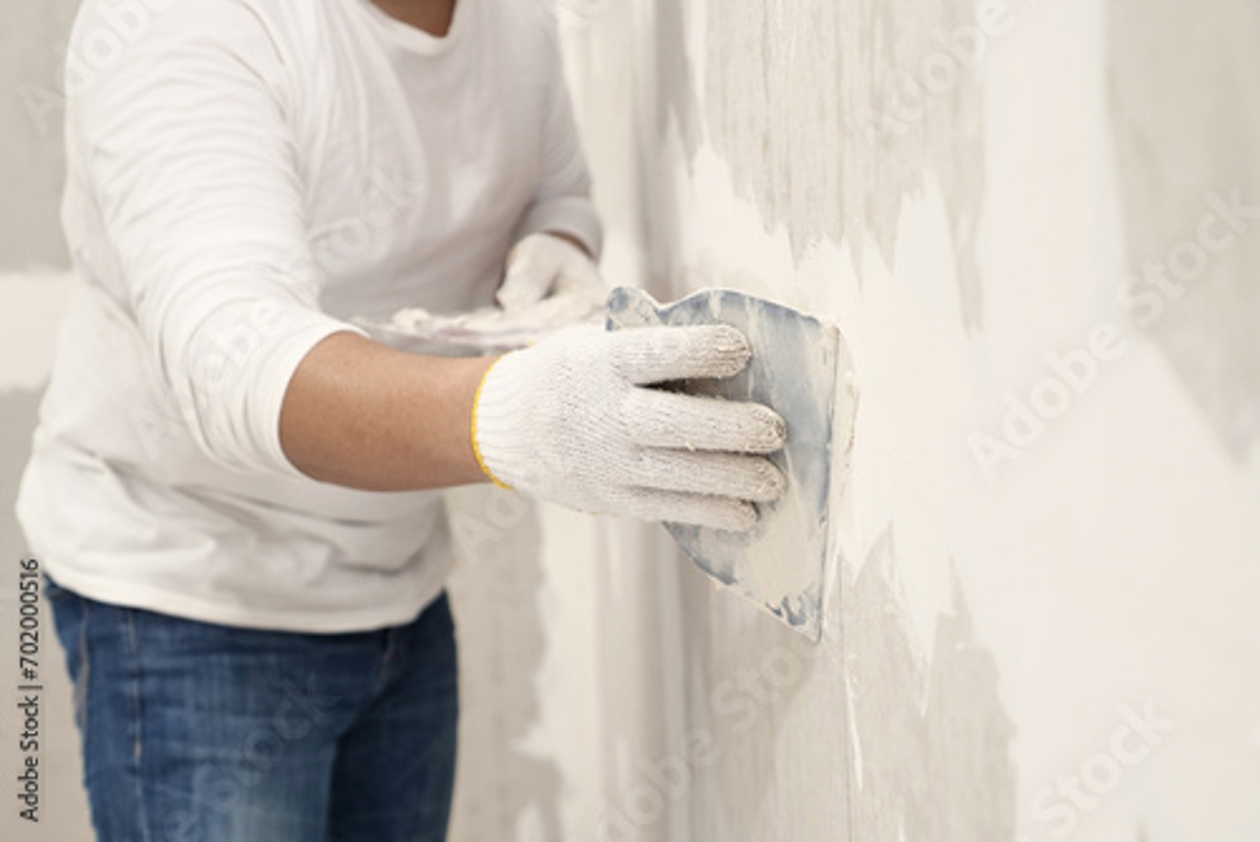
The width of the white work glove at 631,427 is 11.8 centimeters.
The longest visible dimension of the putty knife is 22.1 centimeters.
